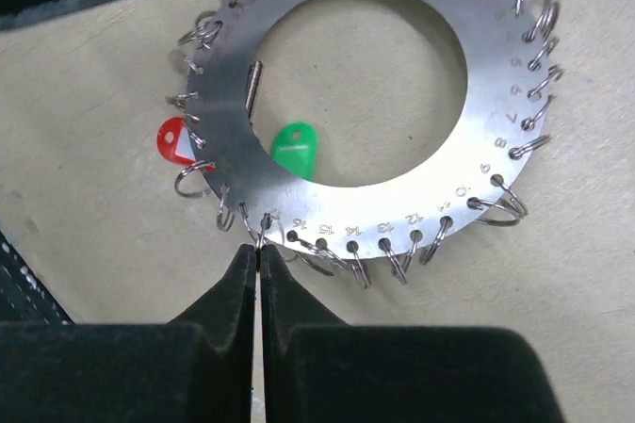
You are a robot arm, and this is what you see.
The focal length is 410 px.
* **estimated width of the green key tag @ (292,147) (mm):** 20
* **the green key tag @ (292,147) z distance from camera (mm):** 180
